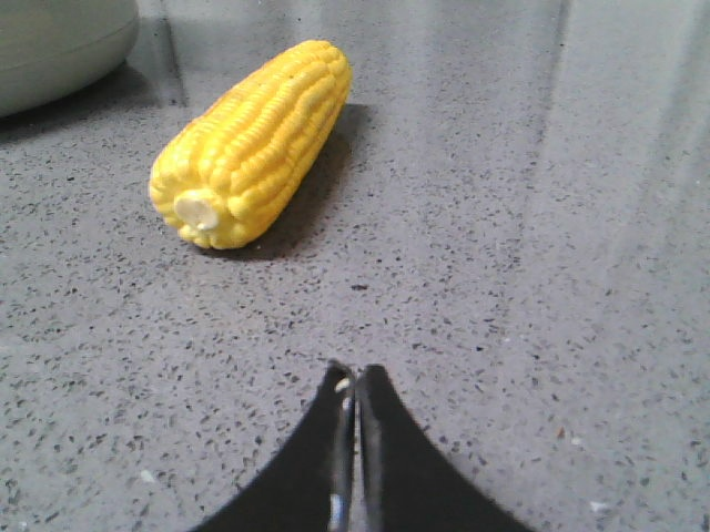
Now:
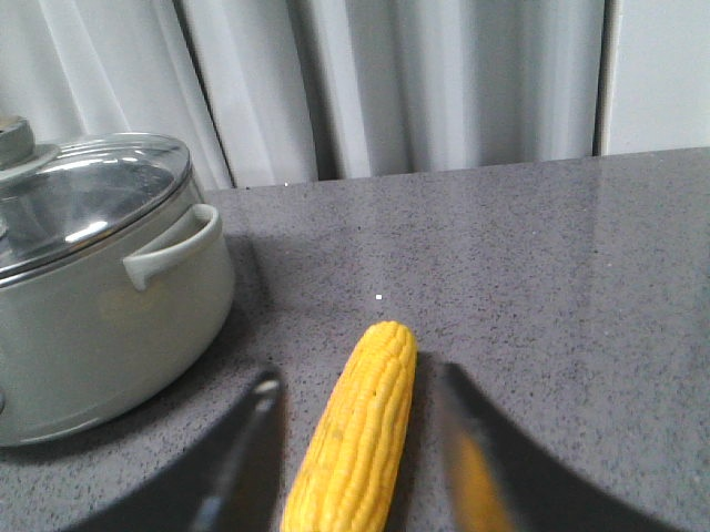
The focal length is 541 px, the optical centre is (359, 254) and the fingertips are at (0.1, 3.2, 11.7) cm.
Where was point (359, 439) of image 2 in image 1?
[264, 103]
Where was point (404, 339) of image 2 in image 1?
[336, 56]
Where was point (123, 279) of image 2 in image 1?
out of view
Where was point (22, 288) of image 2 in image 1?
out of view
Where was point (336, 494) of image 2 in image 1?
[226, 135]
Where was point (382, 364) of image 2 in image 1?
[305, 60]
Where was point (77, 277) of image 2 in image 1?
out of view
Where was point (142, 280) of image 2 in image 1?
out of view
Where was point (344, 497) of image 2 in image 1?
[236, 139]
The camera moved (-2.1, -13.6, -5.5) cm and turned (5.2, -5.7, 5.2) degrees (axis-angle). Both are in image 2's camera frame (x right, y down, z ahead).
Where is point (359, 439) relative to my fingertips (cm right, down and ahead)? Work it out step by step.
In image 1: (264, 103)
Lens distortion: small
Corrected for the turn = (264, 103) rotated by (-5.2, 5.7, -5.2) degrees = (309, 163)
Parallax in y = 163 - 439 = -276 px
Pixels from centre = 163 - 254 = -91 px
Depth = (focal length * move down - pixels from centre * move ahead) / parallax = (541 * (-13.6) - (-91) * (-5.5)) / (-276) = (-7357.6 - 500.5) / (-276) = -7858.1 / (-276) = 28.5 cm
Right of the camera = (x - centre x) * depth / focal length = (359 - 359) * 28.5 / 541 = 0.0 cm
Down from the camera = (y - centre y) * depth / focal length = (439 - 254) * 28.5 / 541 = 9.7 cm
Offset = (right, down, depth) - fingertips = (0.0, 9.7, 28.5) - (0.1, 3.2, 11.7) = (-0.1, 6.5, 16.8) cm
Would closing now pinch that exact spot? no
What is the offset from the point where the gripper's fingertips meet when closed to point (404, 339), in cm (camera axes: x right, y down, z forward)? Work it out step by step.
In image 1: (336, 56)
Lens distortion: small
Corrected for the turn = (336, 56) rotated by (-5.2, 5.7, -5.2) degrees = (375, 111)
Parallax in y = 111 - 339 = -228 px
Pixels from centre = 111 - 254 = -143 px
Depth = (focal length * move down - pixels from centre * move ahead) / parallax = (541 * (-13.6) - (-143) * (-5.5)) / (-228) = (-7357.6 - 786.5) / (-228) = -8144.1 / (-228) = 35.7 cm
Right of the camera = (x - centre x) * depth / focal length = (404 - 359) * 35.7 / 541 = 3.0 cm
Down from the camera = (y - centre y) * depth / focal length = (339 - 254) * 35.7 / 541 = 5.6 cm
Offset = (right, down, depth) - fingertips = (3.0, 5.6, 35.7) - (0.1, 3.2, 11.7) = (2.9, 2.4, 24.0) cm
Would closing now pinch that exact spot? no
